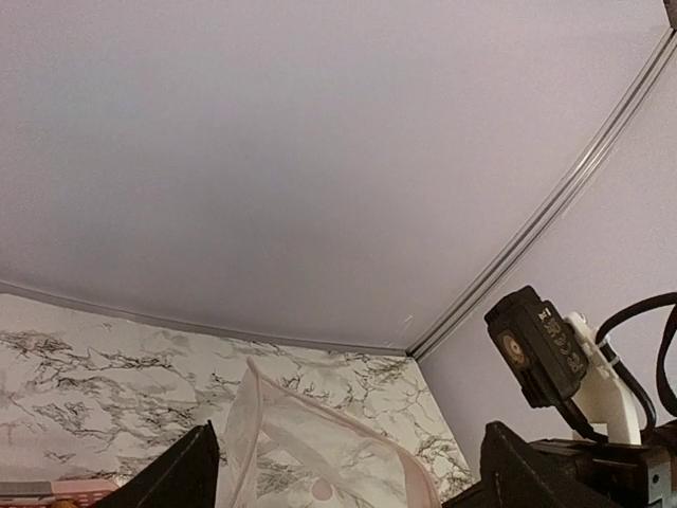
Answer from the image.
Operator: Compute the depth of point (599, 122) in camera coordinates.
Robot: The camera depth at point (599, 122) is 53.0cm.
Operator: Compute the depth of point (515, 369) in camera coordinates.
Robot: The camera depth at point (515, 369) is 15.5cm.
Operator: Compute the depth of point (563, 215) in camera coordinates.
Robot: The camera depth at point (563, 215) is 61.0cm.
Operator: Compute the depth of point (597, 228) in camera coordinates.
Robot: The camera depth at point (597, 228) is 54.9cm.
